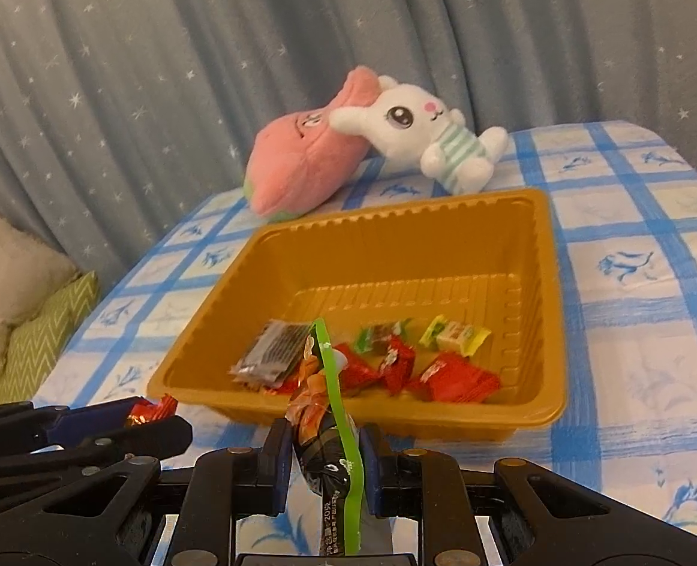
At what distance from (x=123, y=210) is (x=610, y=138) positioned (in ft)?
3.261

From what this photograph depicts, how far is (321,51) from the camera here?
73.9cm

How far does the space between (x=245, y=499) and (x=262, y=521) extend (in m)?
0.196

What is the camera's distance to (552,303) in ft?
0.761

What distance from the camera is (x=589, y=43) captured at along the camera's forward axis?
0.572 meters

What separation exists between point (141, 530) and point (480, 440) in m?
0.220

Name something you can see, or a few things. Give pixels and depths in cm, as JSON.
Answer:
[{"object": "long green-edged snack packet", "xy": [327, 425], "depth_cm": 12.9}, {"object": "dark packet", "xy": [273, 351], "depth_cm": 32.5}]

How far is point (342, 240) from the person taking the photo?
400mm

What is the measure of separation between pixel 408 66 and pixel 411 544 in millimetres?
635

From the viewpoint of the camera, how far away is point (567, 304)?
1.027ft

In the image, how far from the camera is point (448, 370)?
0.261 meters

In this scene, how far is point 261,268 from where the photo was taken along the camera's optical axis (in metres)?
0.411

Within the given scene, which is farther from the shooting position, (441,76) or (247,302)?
(441,76)

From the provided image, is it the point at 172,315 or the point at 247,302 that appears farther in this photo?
the point at 172,315

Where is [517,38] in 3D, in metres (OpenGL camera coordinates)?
(0.250, 0.364, -0.558)

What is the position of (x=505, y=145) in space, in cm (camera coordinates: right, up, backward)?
(18.4, 16.4, -48.8)

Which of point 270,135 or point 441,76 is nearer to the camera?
point 270,135

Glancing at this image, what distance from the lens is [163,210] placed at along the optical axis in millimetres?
968
